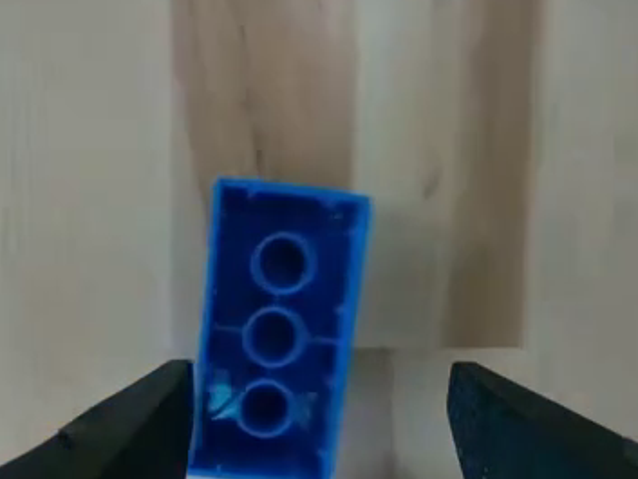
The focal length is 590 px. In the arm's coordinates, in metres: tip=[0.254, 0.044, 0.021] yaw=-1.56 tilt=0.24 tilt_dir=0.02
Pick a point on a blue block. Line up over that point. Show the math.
Blue block: pixel (275, 328)
Going straight down, the gripper lands at: (329, 377)
Error right in the image ≈ -0.011 m
Error up in the image ≈ 0.010 m
Image right, in the arm's axes = (cos(yaw), sin(yaw)) = (cos(-1.56), sin(-1.56)) = (0.011, -1.000)
Image up, in the arm's axes = (-sin(yaw), cos(yaw)) = (1.000, 0.011)
Move = error right * image right + error up * image up = -0.011 * (0.011, -1.000) + 0.010 * (1.000, 0.011) = (0.010, 0.011) m
New position = tip + move = (0.254, 0.044) + (0.010, 0.011) = (0.264, 0.055) m
Length of the move = sqrt(0.010^2 + 0.011^2) = 0.015 m
Lined up before the move (within 0.02 m)? 0.015 < 0.02, so yes
